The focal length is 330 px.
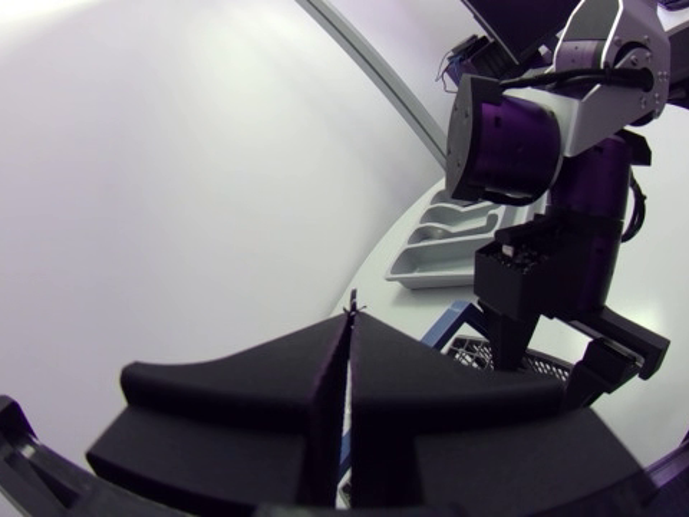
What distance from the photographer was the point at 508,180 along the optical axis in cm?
14.9

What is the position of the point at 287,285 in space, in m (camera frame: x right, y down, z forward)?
(-0.146, 0.069, 0.831)

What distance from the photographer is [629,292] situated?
290 millimetres

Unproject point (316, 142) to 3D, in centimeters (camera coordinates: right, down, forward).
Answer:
(-8.9, -35.4, 95.6)

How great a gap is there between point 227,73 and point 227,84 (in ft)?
0.129

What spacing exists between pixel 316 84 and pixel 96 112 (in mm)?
715

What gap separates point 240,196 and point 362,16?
1126mm

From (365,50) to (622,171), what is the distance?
0.868 meters

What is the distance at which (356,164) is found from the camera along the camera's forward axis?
3.406ft

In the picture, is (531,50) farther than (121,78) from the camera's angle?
Yes

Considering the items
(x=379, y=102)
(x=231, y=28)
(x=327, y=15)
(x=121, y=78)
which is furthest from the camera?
(x=379, y=102)

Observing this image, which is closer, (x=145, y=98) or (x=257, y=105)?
(x=145, y=98)

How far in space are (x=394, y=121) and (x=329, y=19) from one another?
0.522 metres

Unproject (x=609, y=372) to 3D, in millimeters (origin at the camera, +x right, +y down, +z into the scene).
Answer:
(145, 67, 128)

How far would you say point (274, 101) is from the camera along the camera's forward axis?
0.888 metres

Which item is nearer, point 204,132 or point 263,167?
point 204,132

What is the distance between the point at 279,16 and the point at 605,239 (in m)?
1.243

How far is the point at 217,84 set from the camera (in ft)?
2.562

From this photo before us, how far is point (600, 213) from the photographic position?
13.7 centimetres

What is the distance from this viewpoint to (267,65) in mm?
887

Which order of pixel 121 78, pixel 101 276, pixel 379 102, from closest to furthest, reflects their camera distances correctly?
pixel 101 276
pixel 121 78
pixel 379 102

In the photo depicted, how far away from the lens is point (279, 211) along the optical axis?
0.849 meters

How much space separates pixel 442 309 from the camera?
1.843 ft
